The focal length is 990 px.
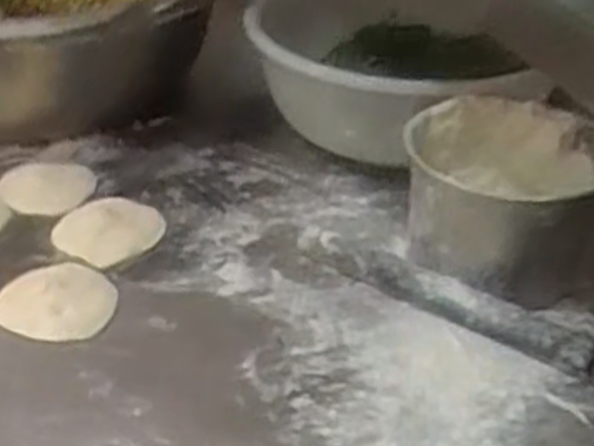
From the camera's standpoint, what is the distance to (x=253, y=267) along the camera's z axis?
0.80m

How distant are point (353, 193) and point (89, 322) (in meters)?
0.29

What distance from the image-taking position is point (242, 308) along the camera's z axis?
2.453ft

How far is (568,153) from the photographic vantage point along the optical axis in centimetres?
80.5

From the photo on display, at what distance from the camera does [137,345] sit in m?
0.71

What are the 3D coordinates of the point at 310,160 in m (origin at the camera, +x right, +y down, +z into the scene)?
(0.013, -0.061, 0.973)

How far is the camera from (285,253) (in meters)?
0.81

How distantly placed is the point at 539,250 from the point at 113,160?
41.8cm

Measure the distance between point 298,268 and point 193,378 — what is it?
0.516 ft

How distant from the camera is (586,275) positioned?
2.555 feet

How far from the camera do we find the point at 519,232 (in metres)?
0.73

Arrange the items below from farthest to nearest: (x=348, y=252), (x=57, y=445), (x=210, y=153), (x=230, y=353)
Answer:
(x=210, y=153), (x=348, y=252), (x=230, y=353), (x=57, y=445)

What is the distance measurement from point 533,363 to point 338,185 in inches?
10.57

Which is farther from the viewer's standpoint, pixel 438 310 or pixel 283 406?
pixel 438 310

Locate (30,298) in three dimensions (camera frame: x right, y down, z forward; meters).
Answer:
(-0.198, 0.057, 0.730)

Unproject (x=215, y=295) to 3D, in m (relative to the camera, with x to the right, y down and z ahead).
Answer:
(-0.063, 0.056, 0.764)

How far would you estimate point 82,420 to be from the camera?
65.0 cm

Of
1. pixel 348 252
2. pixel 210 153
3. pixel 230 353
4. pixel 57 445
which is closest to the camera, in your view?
pixel 57 445

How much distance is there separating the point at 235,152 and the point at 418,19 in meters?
0.24

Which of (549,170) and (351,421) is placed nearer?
(351,421)

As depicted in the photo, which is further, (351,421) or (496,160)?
(496,160)

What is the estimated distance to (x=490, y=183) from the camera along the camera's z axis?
826 millimetres

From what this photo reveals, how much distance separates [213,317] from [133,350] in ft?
0.22
